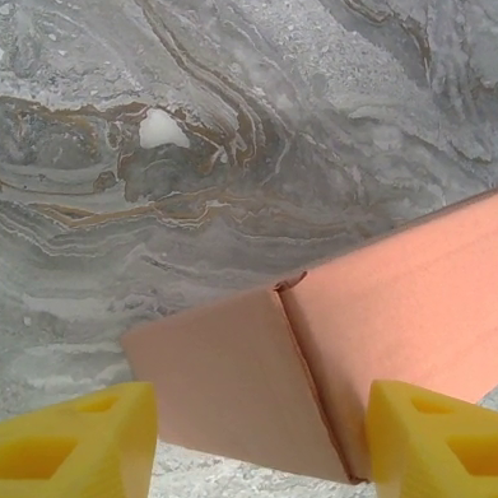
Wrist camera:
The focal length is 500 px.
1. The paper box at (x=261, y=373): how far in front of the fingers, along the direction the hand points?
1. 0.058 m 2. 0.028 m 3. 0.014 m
3. 0.014 m
